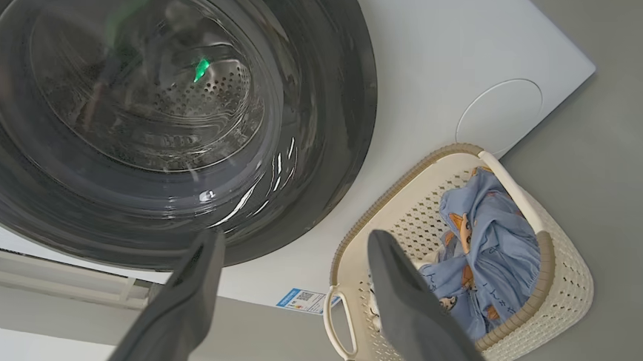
The point at (339, 94) vs the point at (258, 245), which is nearer the lens?
Answer: the point at (339, 94)
Depth to the point at (95, 319), please. (in centimeters)
Answer: approximately 140.2 cm
Which one is more in the foreground, the point at (415, 141) or the point at (316, 42)?
Answer: the point at (316, 42)
How far are the point at (258, 245) and the point at (415, 141) from each other in centimeters?
Answer: approximately 24.3 cm
So how far away from us is the point at (129, 118) in this picture in centimeters?
Answer: approximately 42.0 cm
Give the depth of the point at (384, 44) relative to the camera. (in centimeters)
Answer: approximately 37.3 cm
Please compute the straight-line distance between the point at (129, 118) and the point at (316, 42). (in centimeters)
Answer: approximately 25.4 cm
